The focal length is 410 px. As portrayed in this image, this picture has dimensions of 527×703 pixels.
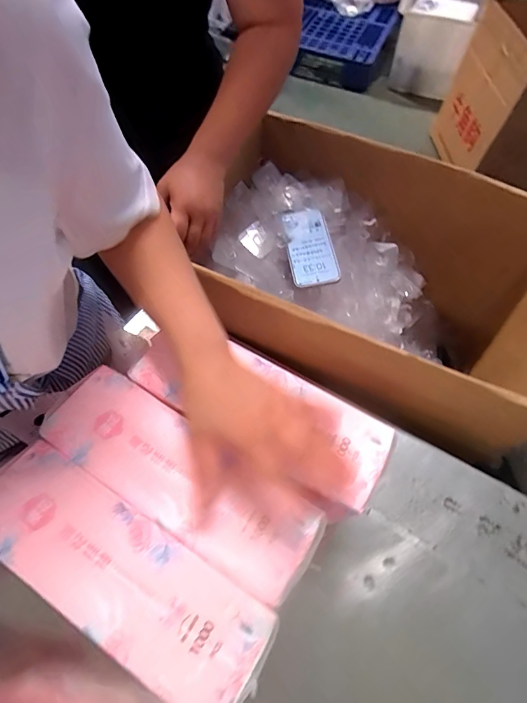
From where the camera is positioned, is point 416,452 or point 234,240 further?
point 234,240

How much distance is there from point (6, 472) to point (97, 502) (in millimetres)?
86

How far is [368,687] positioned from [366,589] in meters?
0.120

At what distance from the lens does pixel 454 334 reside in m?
0.857

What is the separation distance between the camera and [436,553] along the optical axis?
0.452 metres

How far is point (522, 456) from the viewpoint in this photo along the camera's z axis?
2.916 feet

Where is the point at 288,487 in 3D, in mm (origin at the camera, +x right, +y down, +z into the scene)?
(22, 119, 356)

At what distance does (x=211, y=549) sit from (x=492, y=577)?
320 millimetres

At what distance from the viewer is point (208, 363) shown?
0.340 meters

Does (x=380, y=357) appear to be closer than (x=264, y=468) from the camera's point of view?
No

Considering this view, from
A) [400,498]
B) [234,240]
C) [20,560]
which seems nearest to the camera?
[20,560]

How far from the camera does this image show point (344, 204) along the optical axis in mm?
725

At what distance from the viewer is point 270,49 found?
0.543 metres

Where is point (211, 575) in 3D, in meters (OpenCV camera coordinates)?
(-0.041, 0.179, 0.324)

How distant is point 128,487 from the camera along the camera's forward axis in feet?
1.155

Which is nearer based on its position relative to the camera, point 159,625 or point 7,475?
point 159,625

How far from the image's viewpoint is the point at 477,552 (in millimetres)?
454

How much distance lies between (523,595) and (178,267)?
1.608 ft

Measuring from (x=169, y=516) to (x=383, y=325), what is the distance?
469 mm

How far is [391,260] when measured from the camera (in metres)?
0.731

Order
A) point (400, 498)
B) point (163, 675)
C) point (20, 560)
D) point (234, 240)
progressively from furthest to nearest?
point (234, 240) > point (400, 498) > point (20, 560) > point (163, 675)

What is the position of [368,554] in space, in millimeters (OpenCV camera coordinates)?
(117, 225, 450)

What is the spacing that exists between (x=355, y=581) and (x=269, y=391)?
0.245 meters
